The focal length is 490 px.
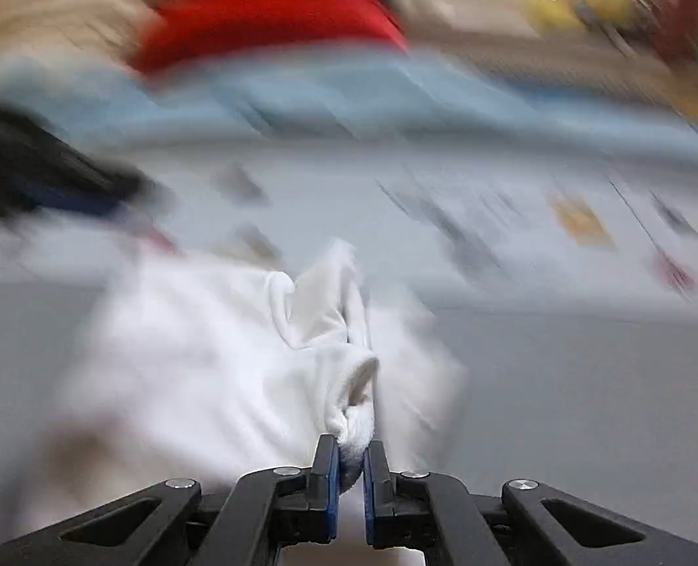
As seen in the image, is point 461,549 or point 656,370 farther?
point 656,370

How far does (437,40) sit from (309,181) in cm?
94.1

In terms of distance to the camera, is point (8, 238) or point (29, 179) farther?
point (8, 238)

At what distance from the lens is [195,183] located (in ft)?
2.219

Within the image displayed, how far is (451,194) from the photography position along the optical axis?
0.611 meters

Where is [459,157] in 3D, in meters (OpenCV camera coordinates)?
(0.167, -0.194, 0.723)

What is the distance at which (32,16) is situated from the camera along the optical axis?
36.16 inches

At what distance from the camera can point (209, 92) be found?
0.930m

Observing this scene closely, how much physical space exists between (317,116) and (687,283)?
660mm

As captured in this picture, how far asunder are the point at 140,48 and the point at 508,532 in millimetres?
1172

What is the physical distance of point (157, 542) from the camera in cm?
6.4

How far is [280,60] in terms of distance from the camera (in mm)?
897

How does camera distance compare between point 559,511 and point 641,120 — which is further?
point 641,120

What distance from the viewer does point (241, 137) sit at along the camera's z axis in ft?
2.743

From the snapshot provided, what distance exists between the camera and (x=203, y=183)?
67.6 centimetres

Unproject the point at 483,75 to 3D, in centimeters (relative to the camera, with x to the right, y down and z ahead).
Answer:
(25.4, -40.6, 86.6)

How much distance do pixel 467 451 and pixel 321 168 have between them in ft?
1.617
